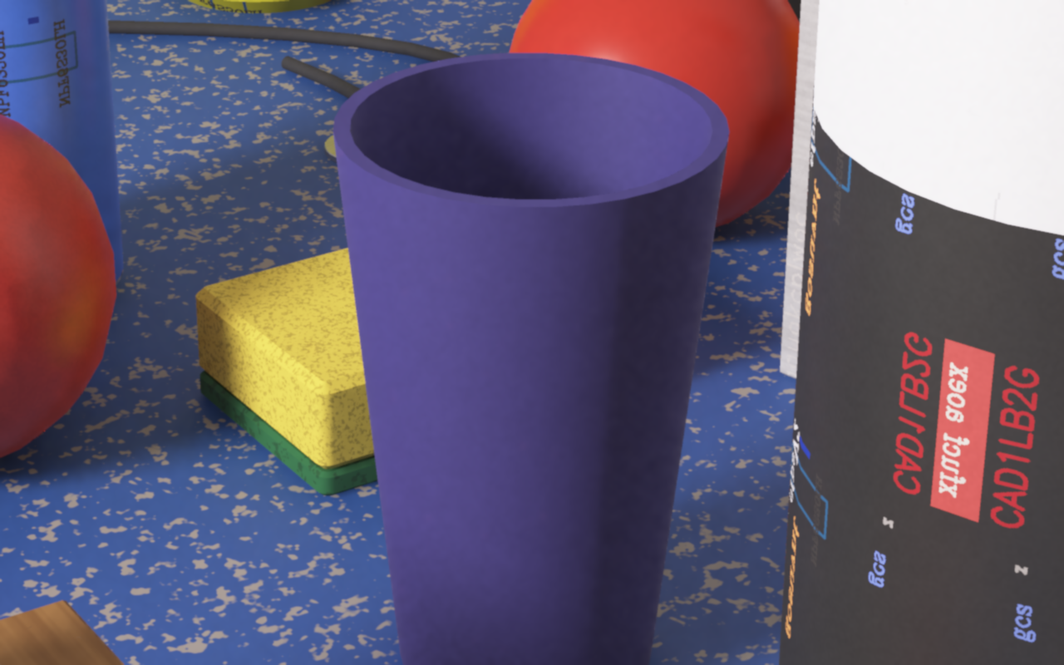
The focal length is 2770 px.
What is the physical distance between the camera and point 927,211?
1.188ft

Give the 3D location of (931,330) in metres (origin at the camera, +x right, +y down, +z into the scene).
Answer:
(0.053, 0.000, 0.368)

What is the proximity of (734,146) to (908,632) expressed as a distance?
0.990 ft

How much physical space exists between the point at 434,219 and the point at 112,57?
37.4 centimetres

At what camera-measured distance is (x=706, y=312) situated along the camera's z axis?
0.677 m

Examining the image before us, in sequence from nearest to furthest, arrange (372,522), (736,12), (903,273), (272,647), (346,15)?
(903,273) < (272,647) < (372,522) < (736,12) < (346,15)

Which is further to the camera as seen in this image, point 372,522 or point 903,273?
point 372,522

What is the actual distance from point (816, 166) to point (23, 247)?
9.12 inches

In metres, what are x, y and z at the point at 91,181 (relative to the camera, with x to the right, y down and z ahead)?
(-0.104, -0.036, 0.657)

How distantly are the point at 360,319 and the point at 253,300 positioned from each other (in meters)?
0.121

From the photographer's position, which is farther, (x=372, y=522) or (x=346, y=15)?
(x=346, y=15)

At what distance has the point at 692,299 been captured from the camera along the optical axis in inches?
19.45

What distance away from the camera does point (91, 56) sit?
645mm

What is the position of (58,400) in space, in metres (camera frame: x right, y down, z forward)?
(-0.100, 0.014, 0.587)

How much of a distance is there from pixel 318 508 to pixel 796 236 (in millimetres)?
127

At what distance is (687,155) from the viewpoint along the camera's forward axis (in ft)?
1.674

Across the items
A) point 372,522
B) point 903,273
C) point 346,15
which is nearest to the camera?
point 903,273

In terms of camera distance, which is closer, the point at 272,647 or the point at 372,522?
the point at 272,647

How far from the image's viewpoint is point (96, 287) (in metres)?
0.586

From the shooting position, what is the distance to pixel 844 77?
0.371m

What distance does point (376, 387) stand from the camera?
503 millimetres

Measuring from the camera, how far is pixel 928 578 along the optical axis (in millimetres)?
383

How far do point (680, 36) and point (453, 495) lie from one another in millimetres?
206
